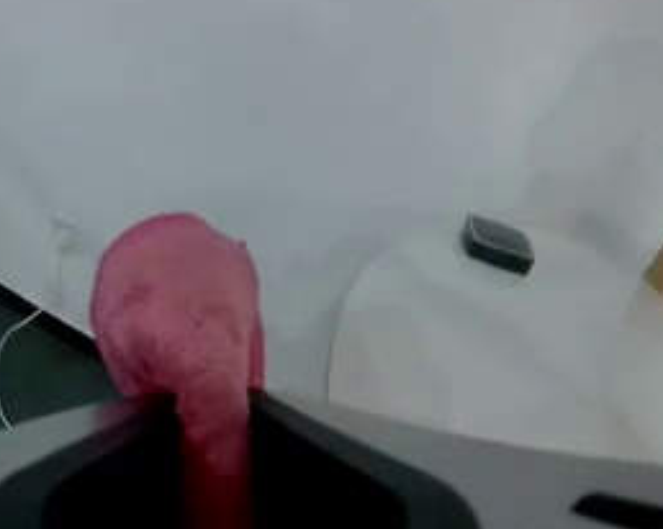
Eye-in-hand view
Prompt: please estimate depth for the table at (x=515, y=355)
Response: 28.3 cm

Prompt: Can you tell how much farther the camera is from the point at (x=489, y=322) than from the cloth at (x=183, y=319)?
Response: 21.1 cm

Prompt: Please report the distance between the lens and the point at (x=507, y=11).
Response: 43.2 cm

Prompt: Compute the depth of the point at (x=124, y=335) in camera coordinates.
Response: 9.4 cm

Prompt: Depth to the point at (x=312, y=350), please.
Response: 76.6 cm

Prompt: Which would the camera see as farther away: the point at (x=522, y=252) or the point at (x=551, y=83)?
Response: the point at (x=551, y=83)

